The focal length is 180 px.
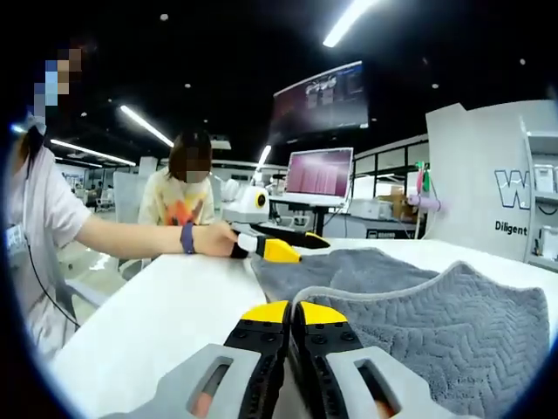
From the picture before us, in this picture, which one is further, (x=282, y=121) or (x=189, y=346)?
(x=282, y=121)

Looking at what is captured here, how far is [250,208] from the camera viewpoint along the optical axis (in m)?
0.311

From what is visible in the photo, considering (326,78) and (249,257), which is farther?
(326,78)

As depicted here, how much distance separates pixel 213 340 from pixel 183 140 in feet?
2.621

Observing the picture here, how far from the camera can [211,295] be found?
194mm

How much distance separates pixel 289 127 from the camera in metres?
0.865

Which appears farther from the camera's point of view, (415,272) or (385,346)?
(415,272)

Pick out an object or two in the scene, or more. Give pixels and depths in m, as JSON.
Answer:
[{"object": "laptop", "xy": [318, 175], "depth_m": 0.834}]

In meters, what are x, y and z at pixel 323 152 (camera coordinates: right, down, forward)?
(0.157, -0.318, 0.833)

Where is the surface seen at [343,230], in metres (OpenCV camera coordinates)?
(0.701, 0.141, 2.337)

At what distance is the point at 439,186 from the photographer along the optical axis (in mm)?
1929

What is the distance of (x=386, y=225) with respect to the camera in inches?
85.42

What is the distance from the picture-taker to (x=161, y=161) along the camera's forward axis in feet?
14.660

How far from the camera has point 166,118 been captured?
307.1 centimetres

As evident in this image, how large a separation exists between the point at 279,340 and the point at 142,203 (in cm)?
97.8

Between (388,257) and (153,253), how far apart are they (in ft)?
1.638

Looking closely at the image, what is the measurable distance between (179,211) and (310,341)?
0.907m

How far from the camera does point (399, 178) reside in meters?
3.506
